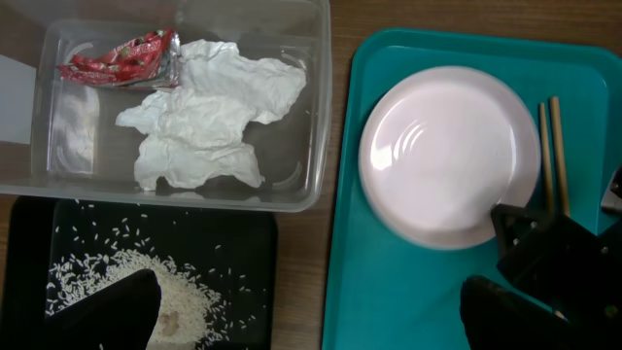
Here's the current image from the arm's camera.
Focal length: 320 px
Edge to edge, the plate spans 7.8 inches.
The red wrapper sits 12.5 inches from the camera.
The estimated distance from the red wrapper near (139,64) to the teal tray near (396,280) is 13.9 inches.
